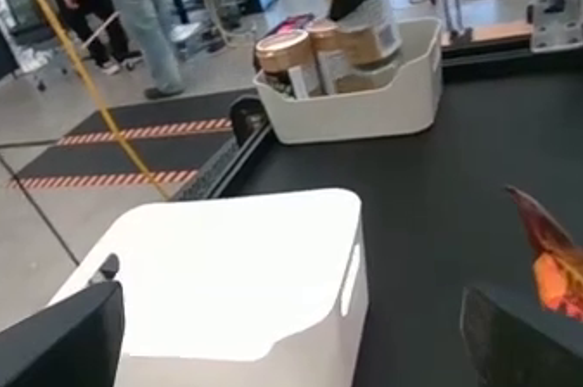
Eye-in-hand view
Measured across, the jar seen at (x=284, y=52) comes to 56 mm.
